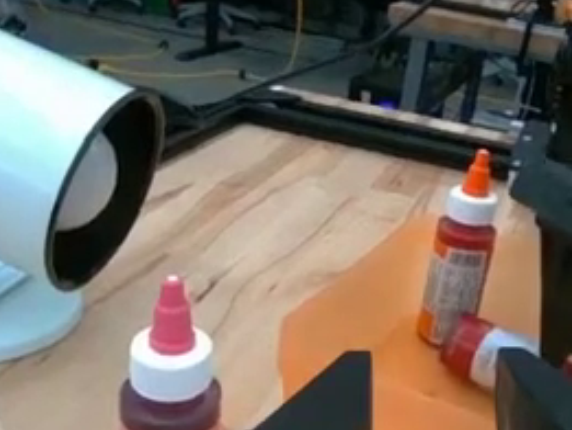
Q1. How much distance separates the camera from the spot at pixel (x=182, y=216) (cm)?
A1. 57

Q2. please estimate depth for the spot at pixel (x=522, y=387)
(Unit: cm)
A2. 9

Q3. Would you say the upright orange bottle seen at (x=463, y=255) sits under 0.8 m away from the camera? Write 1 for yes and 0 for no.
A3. 1

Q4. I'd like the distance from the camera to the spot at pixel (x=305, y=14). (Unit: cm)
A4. 427

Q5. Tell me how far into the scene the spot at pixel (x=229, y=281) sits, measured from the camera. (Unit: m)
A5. 0.49

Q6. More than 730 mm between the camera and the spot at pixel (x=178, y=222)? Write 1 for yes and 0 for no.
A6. 0

